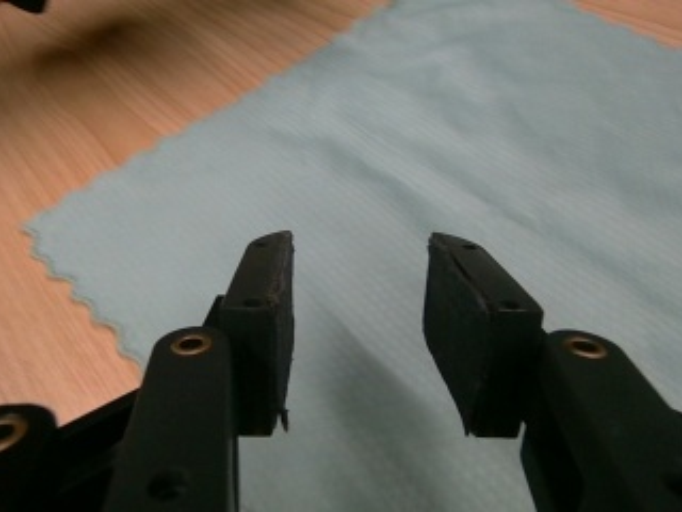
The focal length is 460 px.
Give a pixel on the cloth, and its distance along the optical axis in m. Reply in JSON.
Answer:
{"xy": [531, 137], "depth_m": 0.179}

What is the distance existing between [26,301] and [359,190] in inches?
4.62

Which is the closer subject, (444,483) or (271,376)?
(271,376)

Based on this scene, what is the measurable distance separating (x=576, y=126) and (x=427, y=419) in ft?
0.422

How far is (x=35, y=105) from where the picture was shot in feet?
0.672

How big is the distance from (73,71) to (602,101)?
23.8cm

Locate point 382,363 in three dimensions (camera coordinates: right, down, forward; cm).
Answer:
(1.1, 3.0, 13.0)

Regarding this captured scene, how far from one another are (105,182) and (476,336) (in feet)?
0.514

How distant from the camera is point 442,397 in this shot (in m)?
0.124

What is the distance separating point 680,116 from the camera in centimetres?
18.1

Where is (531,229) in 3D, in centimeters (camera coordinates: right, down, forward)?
(6.2, -0.9, 15.4)

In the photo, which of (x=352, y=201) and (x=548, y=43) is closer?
(x=352, y=201)

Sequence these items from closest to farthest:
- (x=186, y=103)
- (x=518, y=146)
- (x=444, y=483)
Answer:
1. (x=444, y=483)
2. (x=518, y=146)
3. (x=186, y=103)

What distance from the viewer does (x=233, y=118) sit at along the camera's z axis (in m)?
0.193

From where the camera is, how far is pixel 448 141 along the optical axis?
0.588 feet

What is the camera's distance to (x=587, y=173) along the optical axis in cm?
16.7

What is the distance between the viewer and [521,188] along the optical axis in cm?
16.4

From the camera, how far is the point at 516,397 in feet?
0.236
